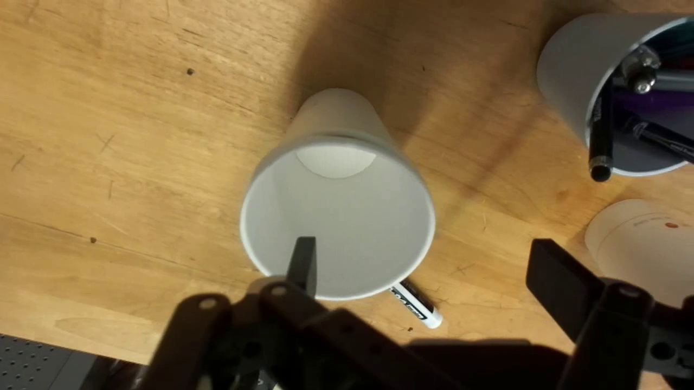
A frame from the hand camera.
[INFO] the spot at pixel (78,210) vs the spot at pixel (488,362) closest: The spot at pixel (488,362)
[INFO] deeper of the spot at pixel (553,131) and the spot at pixel (53,267): The spot at pixel (53,267)
[INFO] est. distance the spot at pixel (271,223) to the spot at pixel (168,341): 4 in
[INFO] Euclidean distance the spot at pixel (488,362) to the spot at pixel (78,210): 13 in
[INFO] 3D dist the spot at pixel (553,131) to the spot at pixel (341,21): 7 in
